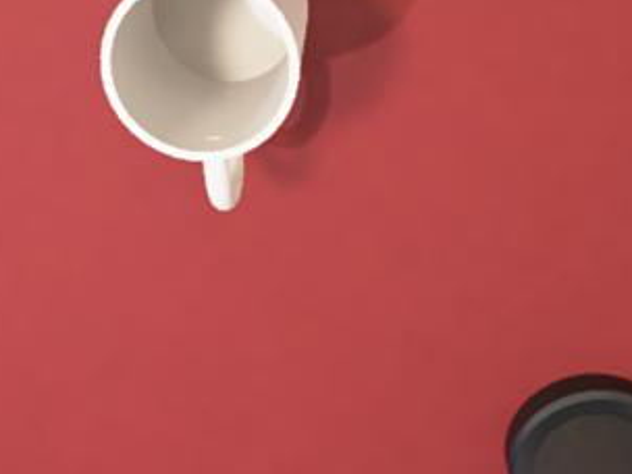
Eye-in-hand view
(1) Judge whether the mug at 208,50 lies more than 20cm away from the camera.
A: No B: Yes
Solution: B: Yes
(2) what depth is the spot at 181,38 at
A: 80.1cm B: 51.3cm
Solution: B: 51.3cm
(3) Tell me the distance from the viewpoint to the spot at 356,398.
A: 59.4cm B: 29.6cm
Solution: A: 59.4cm
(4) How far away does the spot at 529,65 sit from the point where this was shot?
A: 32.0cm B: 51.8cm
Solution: B: 51.8cm
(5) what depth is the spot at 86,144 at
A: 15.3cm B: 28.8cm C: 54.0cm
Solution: C: 54.0cm
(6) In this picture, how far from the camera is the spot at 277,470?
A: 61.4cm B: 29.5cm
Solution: A: 61.4cm
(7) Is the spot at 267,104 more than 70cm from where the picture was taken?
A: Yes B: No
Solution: B: No
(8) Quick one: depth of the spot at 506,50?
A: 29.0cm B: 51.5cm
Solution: B: 51.5cm
